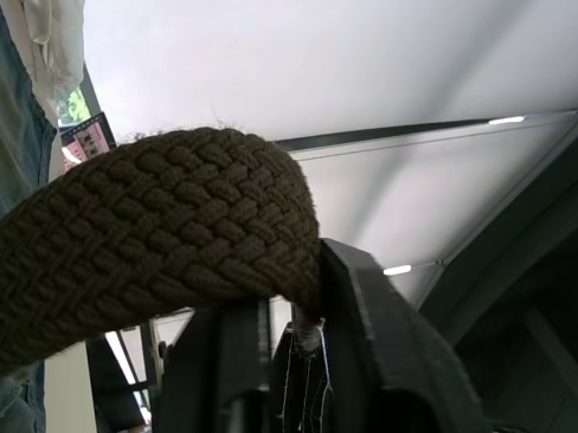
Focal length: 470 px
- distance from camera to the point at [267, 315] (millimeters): 71
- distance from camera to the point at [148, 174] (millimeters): 73
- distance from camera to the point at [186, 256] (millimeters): 69
